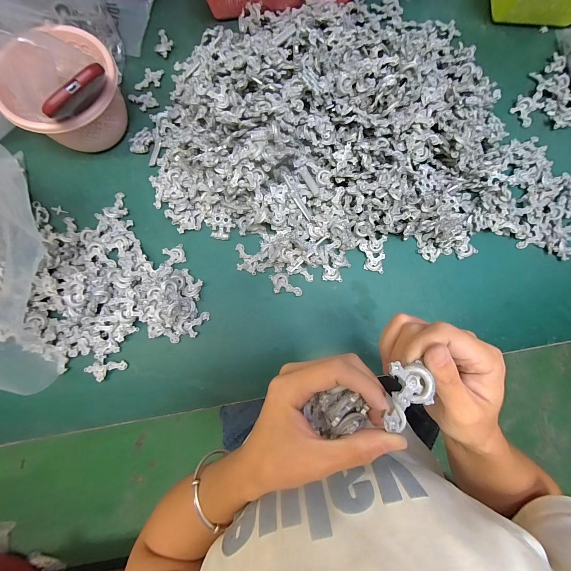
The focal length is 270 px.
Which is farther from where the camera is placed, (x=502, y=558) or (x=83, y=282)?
(x=83, y=282)

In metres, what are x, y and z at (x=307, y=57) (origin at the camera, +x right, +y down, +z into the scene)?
(0.029, -0.304, 0.353)

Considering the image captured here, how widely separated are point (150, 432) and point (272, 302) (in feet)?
3.36

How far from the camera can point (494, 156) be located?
15.96 inches

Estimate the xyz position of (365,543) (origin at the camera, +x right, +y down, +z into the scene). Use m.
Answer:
(0.053, 0.171, 0.176)

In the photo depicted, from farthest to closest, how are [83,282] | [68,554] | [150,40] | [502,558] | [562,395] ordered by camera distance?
[562,395]
[68,554]
[150,40]
[83,282]
[502,558]

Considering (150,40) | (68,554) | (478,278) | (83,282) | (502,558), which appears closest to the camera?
(502,558)

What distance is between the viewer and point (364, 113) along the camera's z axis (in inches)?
14.19

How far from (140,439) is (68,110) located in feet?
3.73

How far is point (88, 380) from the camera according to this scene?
1.162 ft

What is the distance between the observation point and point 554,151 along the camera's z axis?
17.04 inches

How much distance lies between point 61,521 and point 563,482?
1.95 metres

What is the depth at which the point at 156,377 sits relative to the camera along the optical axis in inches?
14.07

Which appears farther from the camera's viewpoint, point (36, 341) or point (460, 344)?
point (36, 341)

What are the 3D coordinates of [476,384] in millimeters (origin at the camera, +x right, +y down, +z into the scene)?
(124, 65, 172)

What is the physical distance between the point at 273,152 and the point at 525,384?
140.9 centimetres

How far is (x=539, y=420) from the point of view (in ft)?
3.57

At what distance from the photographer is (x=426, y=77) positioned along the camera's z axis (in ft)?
1.20

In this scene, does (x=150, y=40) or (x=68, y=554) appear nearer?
(x=150, y=40)

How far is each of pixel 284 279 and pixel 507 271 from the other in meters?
0.34

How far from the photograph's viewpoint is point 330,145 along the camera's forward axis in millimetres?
378

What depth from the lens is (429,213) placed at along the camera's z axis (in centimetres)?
38.7

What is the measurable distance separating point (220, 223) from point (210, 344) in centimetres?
17.5
